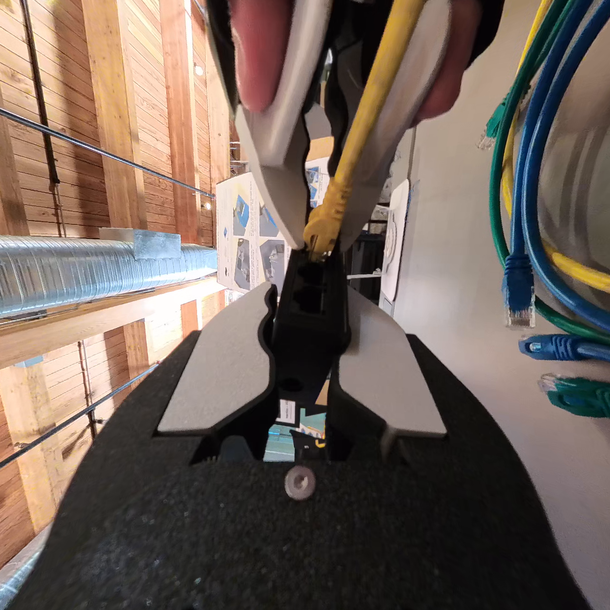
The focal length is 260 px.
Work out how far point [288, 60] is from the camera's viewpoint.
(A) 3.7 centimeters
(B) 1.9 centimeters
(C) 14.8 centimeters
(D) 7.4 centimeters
(D)
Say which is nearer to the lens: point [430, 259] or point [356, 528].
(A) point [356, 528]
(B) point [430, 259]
(A)
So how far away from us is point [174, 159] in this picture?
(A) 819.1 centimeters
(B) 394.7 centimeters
(B)
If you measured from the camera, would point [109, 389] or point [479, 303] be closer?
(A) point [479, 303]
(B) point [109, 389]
(A)
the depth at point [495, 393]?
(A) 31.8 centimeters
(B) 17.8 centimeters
(B)
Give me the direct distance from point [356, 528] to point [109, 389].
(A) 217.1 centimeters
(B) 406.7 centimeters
(B)
